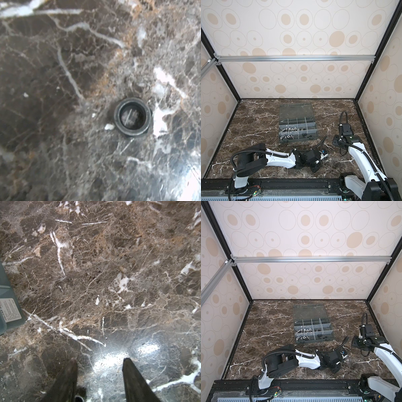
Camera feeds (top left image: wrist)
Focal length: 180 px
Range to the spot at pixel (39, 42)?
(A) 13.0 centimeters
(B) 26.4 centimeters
(A)
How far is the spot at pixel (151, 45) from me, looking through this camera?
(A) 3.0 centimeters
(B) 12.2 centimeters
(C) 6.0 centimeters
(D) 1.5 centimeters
(B)
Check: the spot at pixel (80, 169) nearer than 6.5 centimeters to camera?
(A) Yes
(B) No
(B)
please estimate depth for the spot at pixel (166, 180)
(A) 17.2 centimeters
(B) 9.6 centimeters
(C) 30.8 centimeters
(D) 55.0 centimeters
(B)
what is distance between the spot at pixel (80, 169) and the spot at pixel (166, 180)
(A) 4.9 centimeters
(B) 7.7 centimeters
(A)
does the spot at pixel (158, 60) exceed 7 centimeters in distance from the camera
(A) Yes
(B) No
(A)
